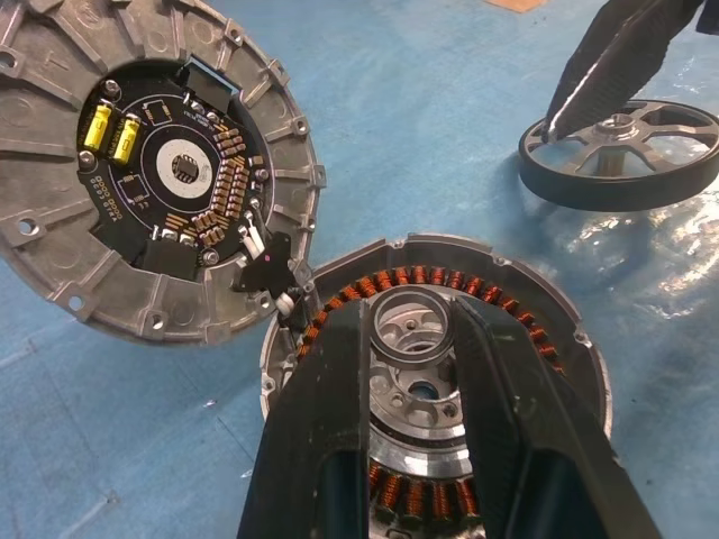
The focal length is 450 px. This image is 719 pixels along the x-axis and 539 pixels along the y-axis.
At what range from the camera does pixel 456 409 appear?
11.7 centimetres

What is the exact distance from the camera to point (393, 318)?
13.5cm

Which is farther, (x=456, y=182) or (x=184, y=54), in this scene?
(x=456, y=182)

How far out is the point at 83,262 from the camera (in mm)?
93

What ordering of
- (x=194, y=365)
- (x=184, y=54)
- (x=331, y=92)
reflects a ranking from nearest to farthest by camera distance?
(x=184, y=54)
(x=194, y=365)
(x=331, y=92)

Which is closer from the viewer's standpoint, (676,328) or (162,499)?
(162,499)

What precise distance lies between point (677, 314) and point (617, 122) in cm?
9.1

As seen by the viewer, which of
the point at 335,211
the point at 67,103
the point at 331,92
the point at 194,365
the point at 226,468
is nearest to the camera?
the point at 67,103

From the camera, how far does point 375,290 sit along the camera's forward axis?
14.7 cm

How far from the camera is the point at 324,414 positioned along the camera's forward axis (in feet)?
0.208

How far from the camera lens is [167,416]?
14.7cm

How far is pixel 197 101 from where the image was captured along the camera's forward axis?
0.122 m

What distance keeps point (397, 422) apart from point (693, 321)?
0.134m

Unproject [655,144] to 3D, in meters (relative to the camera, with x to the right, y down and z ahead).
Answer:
(0.132, -0.057, 0.199)

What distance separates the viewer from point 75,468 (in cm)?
13.6

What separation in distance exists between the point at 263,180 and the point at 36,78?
0.202ft

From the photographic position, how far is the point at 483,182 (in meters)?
0.224

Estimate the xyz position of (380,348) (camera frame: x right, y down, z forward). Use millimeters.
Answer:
(4, 22, 126)

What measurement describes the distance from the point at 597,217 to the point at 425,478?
15.8cm

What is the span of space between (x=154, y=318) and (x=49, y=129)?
0.152 ft

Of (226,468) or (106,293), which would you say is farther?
(226,468)

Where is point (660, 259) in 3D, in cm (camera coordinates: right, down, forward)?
(12.9, -0.5, 19.2)

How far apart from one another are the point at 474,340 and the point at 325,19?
34.5cm
